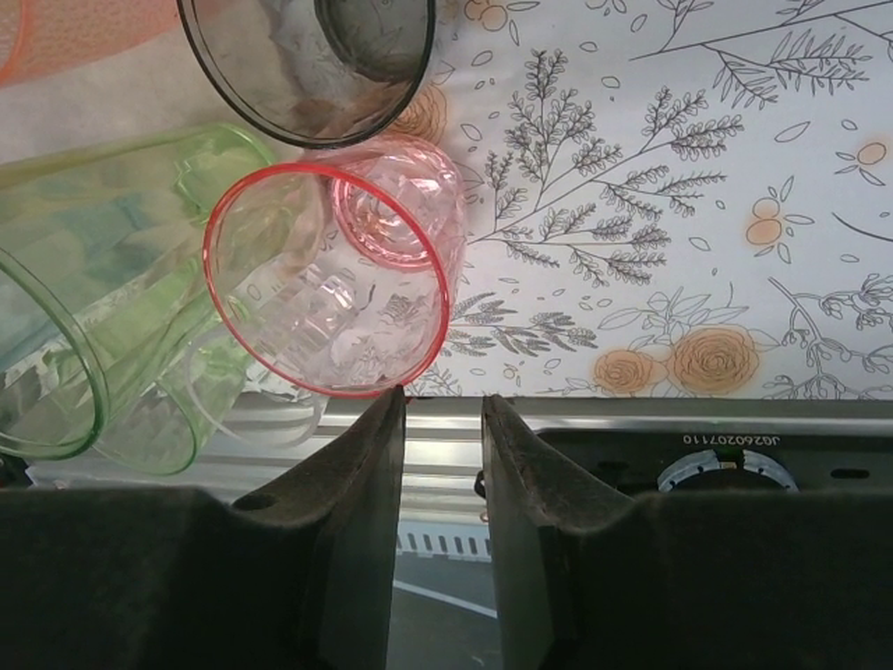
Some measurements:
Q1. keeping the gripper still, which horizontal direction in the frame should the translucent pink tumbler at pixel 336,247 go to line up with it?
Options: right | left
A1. right

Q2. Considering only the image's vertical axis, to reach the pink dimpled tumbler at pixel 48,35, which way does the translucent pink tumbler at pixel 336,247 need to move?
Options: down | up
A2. up

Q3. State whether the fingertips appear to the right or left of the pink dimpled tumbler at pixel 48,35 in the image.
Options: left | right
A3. right

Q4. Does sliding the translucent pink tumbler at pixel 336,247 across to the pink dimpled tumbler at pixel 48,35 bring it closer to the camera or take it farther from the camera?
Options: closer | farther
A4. closer

